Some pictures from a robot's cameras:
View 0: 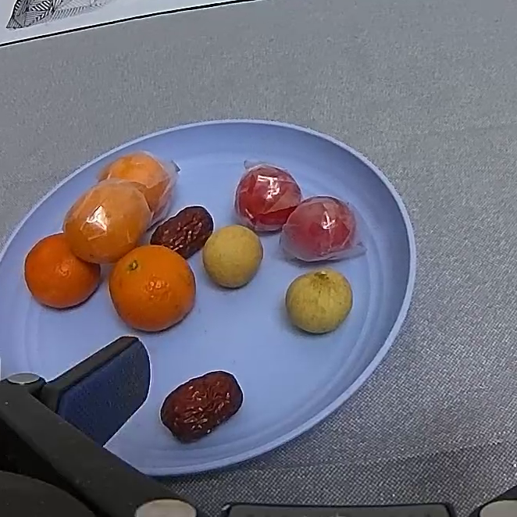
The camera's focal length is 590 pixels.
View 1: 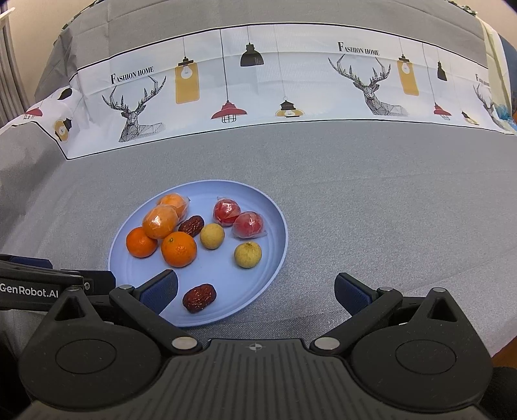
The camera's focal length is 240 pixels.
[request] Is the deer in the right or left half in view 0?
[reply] left
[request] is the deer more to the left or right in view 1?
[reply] left
